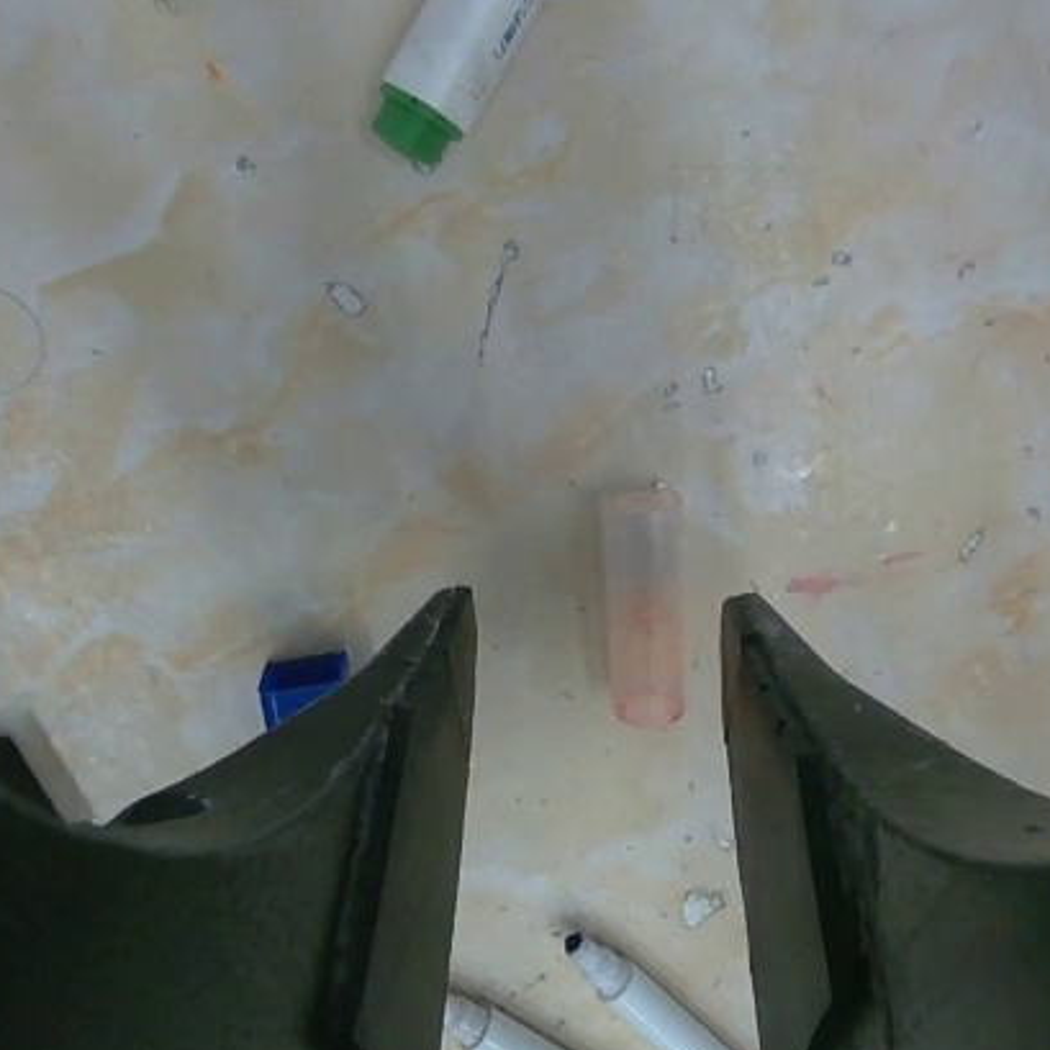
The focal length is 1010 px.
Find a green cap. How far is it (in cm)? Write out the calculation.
Position in the image: (406, 119)
Edges: (382, 106), (444, 150)
Span in pixels = √((444 - 382)² + (150 - 106)²) = 76 px
Real span ≈ 1.0 cm
Depth = focal length · real span / span in pixels = 1010 · 1.0 / 76 = 13.3 cm
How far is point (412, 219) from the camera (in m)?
0.148
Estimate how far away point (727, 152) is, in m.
0.153
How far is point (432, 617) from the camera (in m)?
0.131
